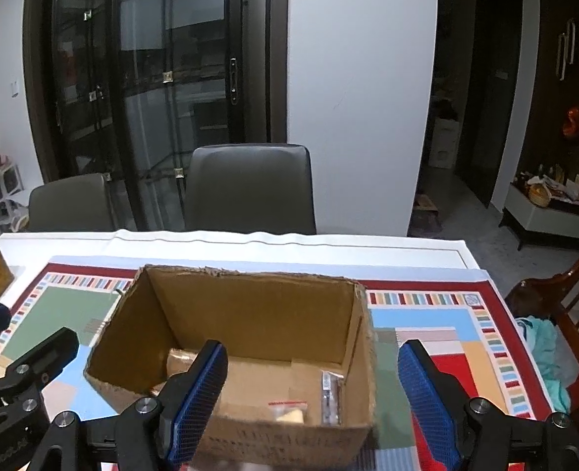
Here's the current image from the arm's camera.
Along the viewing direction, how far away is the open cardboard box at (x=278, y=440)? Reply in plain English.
The camera sees the open cardboard box at (x=278, y=440) at a depth of 7 in.
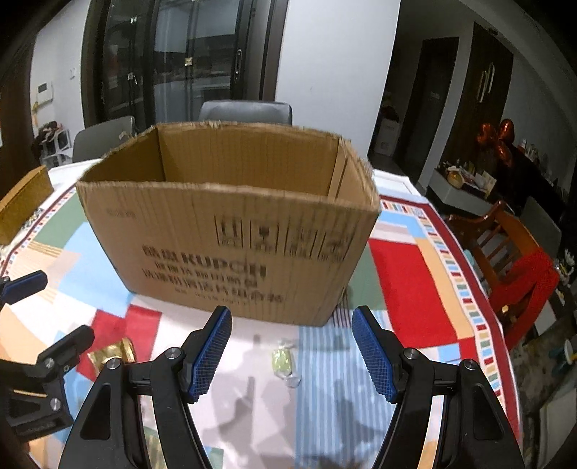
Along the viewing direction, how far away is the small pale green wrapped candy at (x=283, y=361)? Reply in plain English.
The camera sees the small pale green wrapped candy at (x=283, y=361) at a depth of 7 in.
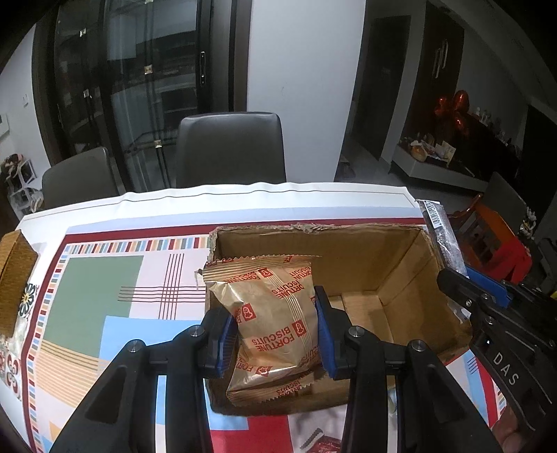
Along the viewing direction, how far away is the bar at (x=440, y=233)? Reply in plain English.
The camera sees the bar at (x=440, y=233) at a depth of 5 in.
